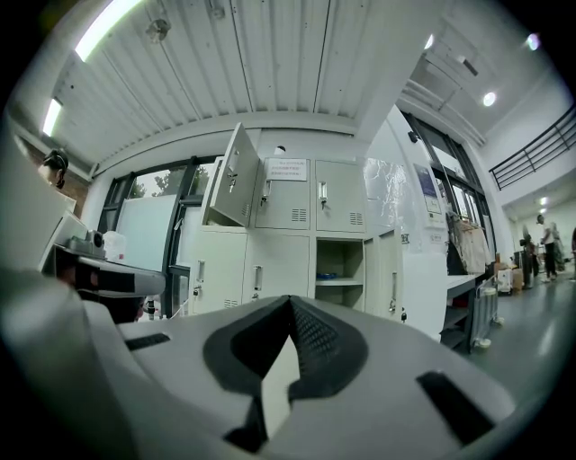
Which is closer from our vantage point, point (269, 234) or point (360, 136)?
point (269, 234)

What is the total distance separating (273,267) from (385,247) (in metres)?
0.472

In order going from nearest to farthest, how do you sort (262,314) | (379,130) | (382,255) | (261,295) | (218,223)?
(262,314) < (382,255) < (261,295) < (218,223) < (379,130)

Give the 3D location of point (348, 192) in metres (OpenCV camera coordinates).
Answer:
(0.312, -0.202, 0.689)

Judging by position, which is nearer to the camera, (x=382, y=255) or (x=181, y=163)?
(x=382, y=255)

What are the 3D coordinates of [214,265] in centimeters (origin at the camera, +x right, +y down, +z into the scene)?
(-36.6, 17.1, 59.5)

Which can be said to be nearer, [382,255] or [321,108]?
[382,255]

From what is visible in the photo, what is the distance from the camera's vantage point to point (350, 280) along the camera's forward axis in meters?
0.647

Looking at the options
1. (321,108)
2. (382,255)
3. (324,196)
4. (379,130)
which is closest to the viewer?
(382,255)

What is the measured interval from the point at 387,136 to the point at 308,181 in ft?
5.880

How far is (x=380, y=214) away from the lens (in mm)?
729

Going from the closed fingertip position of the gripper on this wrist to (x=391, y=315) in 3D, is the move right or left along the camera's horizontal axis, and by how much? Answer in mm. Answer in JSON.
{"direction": "right", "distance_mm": 348}

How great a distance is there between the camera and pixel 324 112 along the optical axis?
131.1 cm

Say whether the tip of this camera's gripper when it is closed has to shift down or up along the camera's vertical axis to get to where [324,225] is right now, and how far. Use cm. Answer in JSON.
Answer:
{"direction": "up", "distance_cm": 7.7}

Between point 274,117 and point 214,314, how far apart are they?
1837 mm

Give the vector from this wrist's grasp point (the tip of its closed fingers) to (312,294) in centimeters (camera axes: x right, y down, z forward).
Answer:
(10.4, 23.2, 46.1)

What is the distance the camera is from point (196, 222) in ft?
4.745

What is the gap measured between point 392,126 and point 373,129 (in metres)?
0.870

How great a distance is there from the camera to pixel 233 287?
0.572m

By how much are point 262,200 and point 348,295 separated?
0.825 metres

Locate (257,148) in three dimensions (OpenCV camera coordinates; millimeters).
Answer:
(-356, -884, 1326)

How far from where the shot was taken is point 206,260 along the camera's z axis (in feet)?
1.966

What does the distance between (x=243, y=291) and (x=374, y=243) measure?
2.014ft

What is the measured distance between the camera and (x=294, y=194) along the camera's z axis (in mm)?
682

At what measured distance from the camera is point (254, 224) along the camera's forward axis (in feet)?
2.115

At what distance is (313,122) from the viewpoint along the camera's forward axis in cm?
129.5

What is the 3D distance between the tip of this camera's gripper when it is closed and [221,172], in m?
0.469
